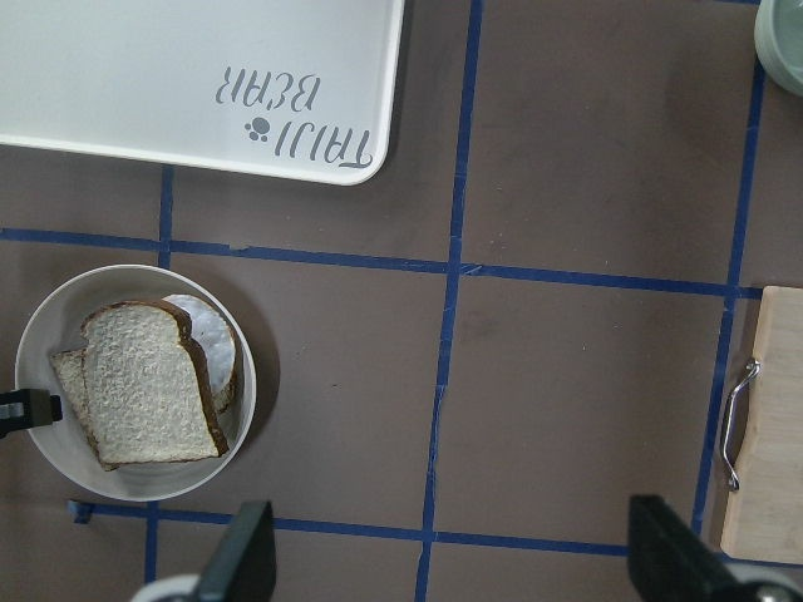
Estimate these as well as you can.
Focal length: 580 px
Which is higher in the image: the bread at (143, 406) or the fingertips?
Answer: The bread at (143, 406)
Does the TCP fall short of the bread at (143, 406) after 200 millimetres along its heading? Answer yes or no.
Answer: Yes
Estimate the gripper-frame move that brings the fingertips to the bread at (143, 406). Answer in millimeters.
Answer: Left 220 millimetres, down 55 millimetres and forward 293 millimetres
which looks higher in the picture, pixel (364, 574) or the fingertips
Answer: The fingertips
